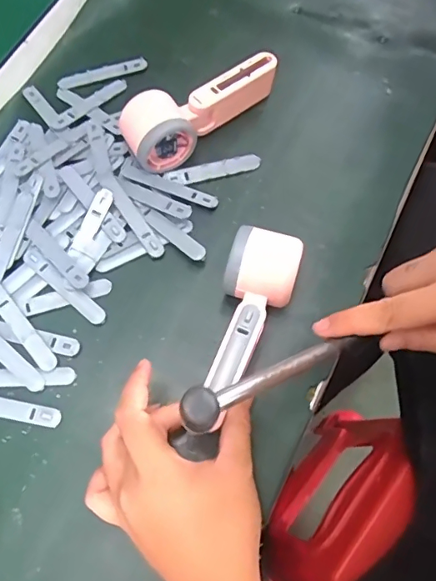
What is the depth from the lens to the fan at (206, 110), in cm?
46.6
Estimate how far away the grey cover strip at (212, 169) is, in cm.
46.8
